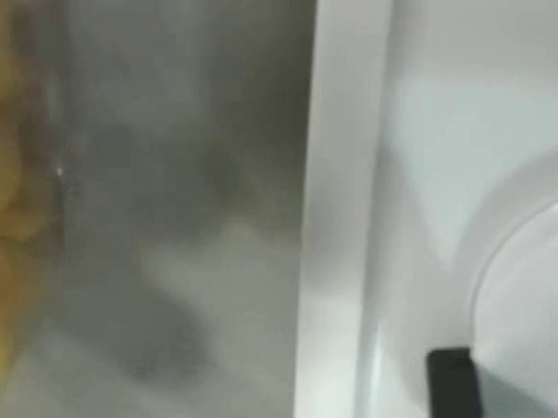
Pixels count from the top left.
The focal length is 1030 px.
Measured from the camera, the spot at pixel (7, 104) is 9 in away.
Measured from the camera, the spot at pixel (44, 235) is 10 in away.
Measured from the camera, the spot at pixel (107, 403) is 12 in away.
Measured from the camera, the spot at pixel (178, 64) is 9 in away.
